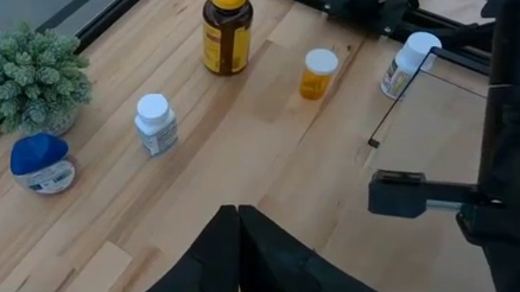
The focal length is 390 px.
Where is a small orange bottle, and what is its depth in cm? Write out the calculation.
Position in the image: (321, 58)
Edges: (314, 99), (324, 48)
Size in the image = √((324 - 314)² + (99 - 48)²) = 52 px
True size ≈ 7.5 cm
Depth = focal length × true size / size in the image = 390 × 7.5 / 52 = 56.2 cm
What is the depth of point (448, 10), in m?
0.688
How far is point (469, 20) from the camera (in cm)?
67.1
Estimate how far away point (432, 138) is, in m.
0.379
